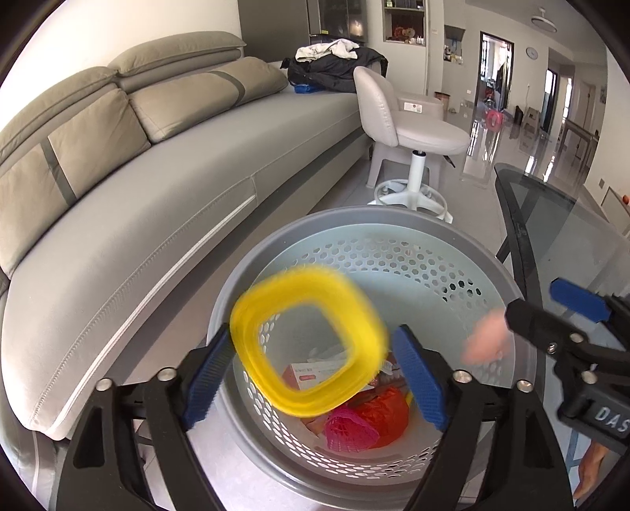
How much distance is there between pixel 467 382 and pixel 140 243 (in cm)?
35.5

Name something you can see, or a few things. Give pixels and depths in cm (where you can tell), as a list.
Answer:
- yellow ring lid [308, 346]
- grey perforated bin [394, 236]: 25.3 cm

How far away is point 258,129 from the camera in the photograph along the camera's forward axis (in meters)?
0.448

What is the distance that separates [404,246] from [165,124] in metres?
0.871

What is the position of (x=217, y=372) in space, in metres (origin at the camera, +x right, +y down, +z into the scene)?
(-0.040, 0.044, 0.085)

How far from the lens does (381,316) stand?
0.339m

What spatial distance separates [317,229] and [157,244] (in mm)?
227

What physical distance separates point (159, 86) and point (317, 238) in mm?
981

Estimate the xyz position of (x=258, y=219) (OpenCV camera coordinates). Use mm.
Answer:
(-129, -102, 540)

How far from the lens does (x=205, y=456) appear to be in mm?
392

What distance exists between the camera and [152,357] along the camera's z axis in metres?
0.347

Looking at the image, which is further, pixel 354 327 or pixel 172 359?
pixel 172 359

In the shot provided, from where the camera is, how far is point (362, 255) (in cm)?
27.7

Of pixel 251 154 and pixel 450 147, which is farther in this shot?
pixel 450 147

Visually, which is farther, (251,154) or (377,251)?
(251,154)

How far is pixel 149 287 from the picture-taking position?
28.4cm

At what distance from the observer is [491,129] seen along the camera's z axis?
8.003 ft

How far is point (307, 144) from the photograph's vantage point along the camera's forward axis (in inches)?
21.66
